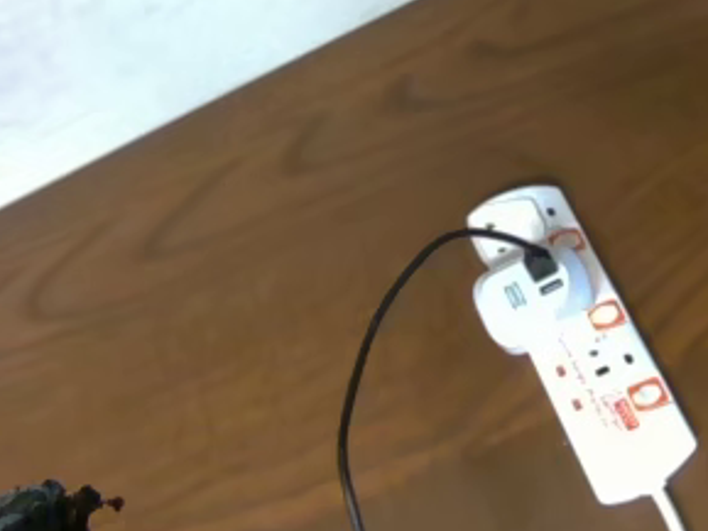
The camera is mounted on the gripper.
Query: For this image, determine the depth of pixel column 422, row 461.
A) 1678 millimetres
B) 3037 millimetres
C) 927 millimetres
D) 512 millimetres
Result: D
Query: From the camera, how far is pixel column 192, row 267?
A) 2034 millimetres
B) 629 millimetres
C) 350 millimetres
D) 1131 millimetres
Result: B
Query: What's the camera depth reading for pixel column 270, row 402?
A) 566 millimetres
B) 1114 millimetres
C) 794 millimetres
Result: A
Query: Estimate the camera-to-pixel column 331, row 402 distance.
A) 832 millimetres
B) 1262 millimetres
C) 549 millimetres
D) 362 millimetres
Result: C
